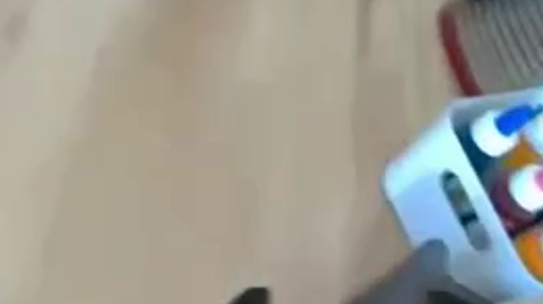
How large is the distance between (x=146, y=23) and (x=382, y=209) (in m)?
0.208

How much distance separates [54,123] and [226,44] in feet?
0.482

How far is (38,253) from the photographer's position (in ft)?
1.110

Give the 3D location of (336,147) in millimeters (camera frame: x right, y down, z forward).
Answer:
(48, -3, 490)

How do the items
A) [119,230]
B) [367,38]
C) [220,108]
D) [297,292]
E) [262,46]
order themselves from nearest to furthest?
[119,230]
[297,292]
[220,108]
[262,46]
[367,38]

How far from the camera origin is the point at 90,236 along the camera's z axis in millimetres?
357

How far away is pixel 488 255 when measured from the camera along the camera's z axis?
0.427 m

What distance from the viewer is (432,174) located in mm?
455

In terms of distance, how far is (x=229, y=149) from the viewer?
435 millimetres

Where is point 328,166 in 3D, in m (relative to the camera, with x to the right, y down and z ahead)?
(0.041, 0.011, 0.477)

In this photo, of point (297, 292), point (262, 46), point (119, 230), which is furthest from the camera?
point (262, 46)

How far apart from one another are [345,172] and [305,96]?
2.52 inches

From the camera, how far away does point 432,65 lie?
0.604 m

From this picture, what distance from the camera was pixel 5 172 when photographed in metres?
0.350

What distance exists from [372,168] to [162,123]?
0.166 meters

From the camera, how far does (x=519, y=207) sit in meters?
0.431

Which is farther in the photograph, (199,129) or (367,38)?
(367,38)

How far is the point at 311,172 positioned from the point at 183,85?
4.12 inches

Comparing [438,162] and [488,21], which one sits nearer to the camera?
[438,162]

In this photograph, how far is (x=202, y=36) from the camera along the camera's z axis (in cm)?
46.9

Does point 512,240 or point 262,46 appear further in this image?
point 262,46

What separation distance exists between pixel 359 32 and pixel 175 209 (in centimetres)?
25.6

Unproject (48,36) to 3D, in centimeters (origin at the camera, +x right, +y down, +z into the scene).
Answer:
(-13.0, -6.7, 40.3)
